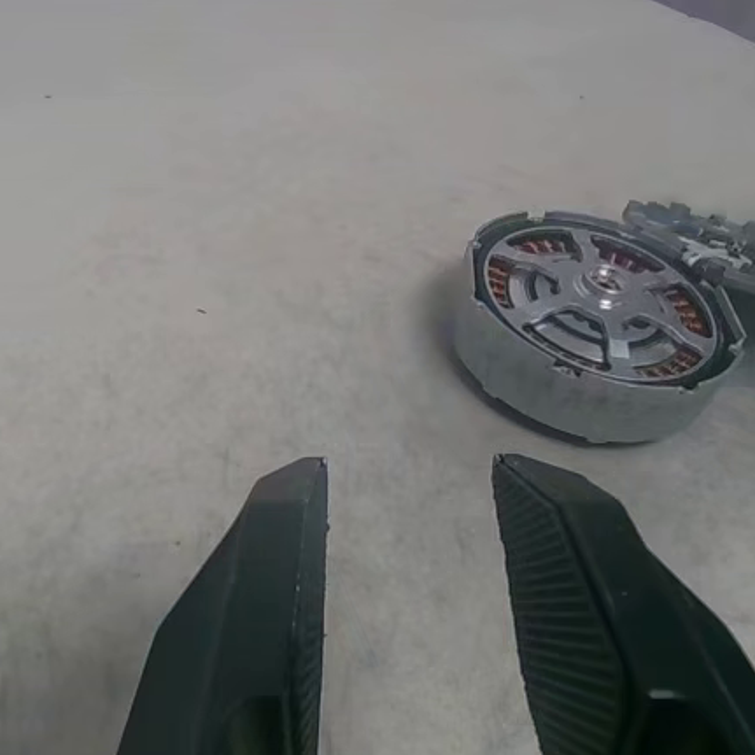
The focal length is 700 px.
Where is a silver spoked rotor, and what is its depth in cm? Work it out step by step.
Position in the image: (582, 291)
Edge pixels: (499, 240), (703, 367)
Apparent span = √((703 - 499)² + (367 - 240)²) = 240 px
Real span ≈ 7.0 cm
Depth = focal length · real span / apparent span = 700 · 7.0 / 240 = 20.4 cm
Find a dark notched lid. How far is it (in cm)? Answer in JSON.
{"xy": [620, 652], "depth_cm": 6.3}
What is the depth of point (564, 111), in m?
0.36
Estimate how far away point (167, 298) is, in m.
0.21
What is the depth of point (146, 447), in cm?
17.0
